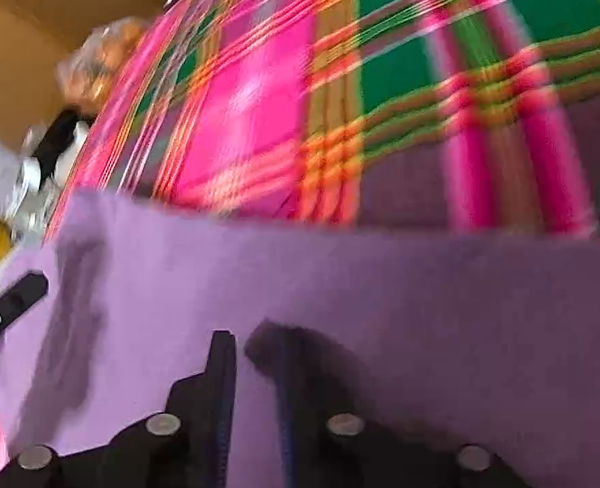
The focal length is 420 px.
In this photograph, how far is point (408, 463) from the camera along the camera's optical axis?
0.226 ft

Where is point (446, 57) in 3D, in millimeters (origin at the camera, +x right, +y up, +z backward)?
(60, 73, -148)

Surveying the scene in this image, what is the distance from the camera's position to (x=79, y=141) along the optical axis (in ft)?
2.93

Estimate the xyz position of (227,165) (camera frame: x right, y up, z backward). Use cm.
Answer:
(-3.8, 4.2, -22.0)

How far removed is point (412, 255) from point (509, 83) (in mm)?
69

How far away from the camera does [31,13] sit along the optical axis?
93.5cm

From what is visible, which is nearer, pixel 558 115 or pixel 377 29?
pixel 558 115

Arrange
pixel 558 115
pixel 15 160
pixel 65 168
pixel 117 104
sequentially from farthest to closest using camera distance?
pixel 15 160 → pixel 65 168 → pixel 117 104 → pixel 558 115

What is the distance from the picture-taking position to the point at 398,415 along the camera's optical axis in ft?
0.34

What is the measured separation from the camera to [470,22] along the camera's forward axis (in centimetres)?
14.6

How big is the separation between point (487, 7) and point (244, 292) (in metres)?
0.15

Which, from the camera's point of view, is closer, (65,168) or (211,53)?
(211,53)

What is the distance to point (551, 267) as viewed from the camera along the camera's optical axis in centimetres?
9.3

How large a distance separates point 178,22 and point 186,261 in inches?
18.21

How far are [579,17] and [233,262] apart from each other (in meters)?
0.17

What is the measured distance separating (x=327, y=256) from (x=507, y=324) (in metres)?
0.07

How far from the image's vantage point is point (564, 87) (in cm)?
10.8

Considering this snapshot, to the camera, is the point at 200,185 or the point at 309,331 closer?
the point at 309,331

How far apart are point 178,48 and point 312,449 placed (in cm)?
45.1

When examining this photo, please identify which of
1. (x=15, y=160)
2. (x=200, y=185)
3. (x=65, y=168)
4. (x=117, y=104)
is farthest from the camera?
(x=15, y=160)

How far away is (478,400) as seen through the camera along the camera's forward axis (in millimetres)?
92

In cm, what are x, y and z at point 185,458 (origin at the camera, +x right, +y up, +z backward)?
(-2.1, -4.2, -7.2)

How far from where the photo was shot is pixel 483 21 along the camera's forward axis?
0.14 m
